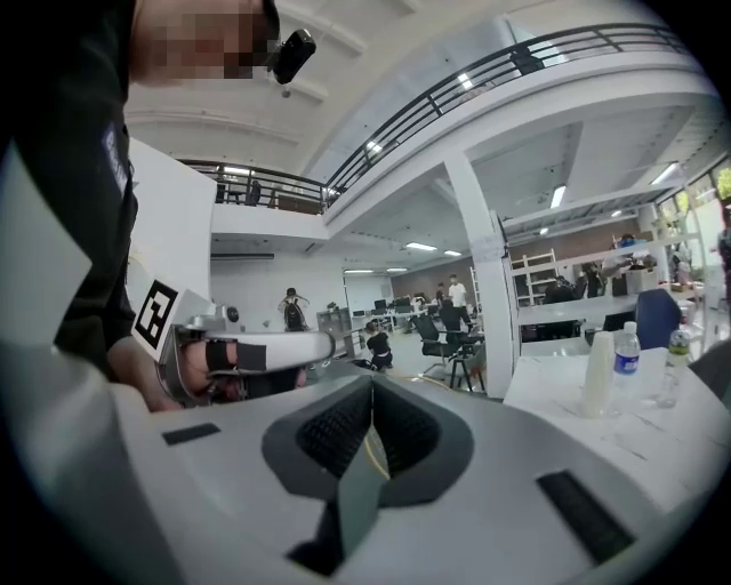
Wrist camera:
Give me the direct distance from the spot at 267,216 to the spot at 308,273. Measure in metres.
Around 1.79 meters

Give me the direct distance from the spot at 319,298 to the spot at 455,317. Measure in metres.
Around 2.98 meters

Give me the direct distance from the spot at 435,184 to the spot at 339,275. Measure in metres.
Around 3.25 meters

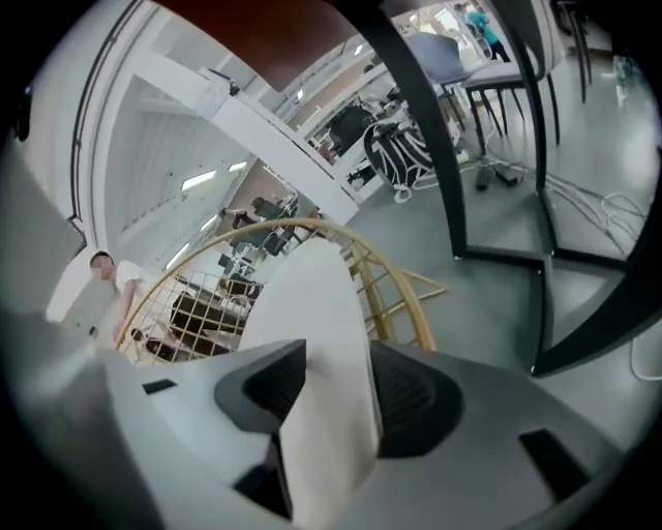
Give me the direct distance from the spot at 206,148 to the spot at 317,153. Measure in metres.
Around 3.39 meters

Give me the direct distance from the spot at 207,185 to the spot at 381,202. Measure in metres.
Around 5.04 meters

Give me the direct distance from the spot at 457,202 to the spot at 459,234. Measure in metres.
Around 0.13 meters

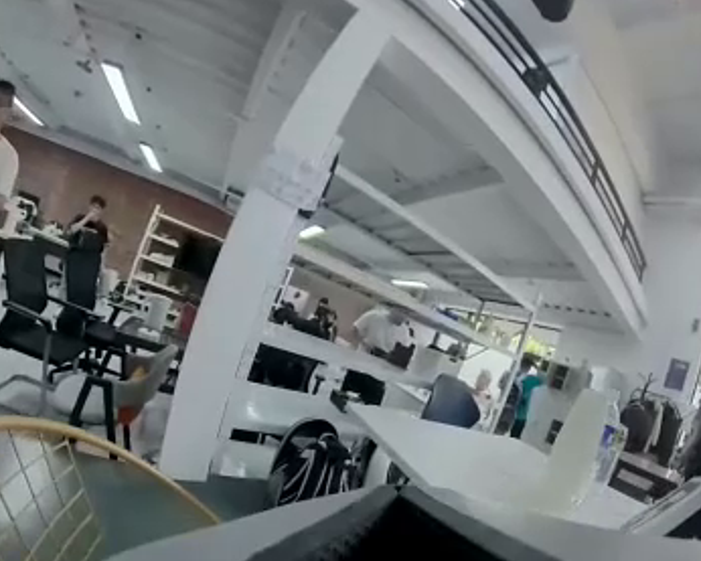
Give me the direct distance from the spot at 270,152 to the spot at 165,531. Measure in metres.
Around 1.43 meters

Give me the direct distance from the spot at 667,274 to the spot at 173,276. Measure in metres.
Around 8.45 meters

Give me the direct distance from the spot at 331,197 to the spot at 598,122. Measure in metres.
Around 3.85 meters

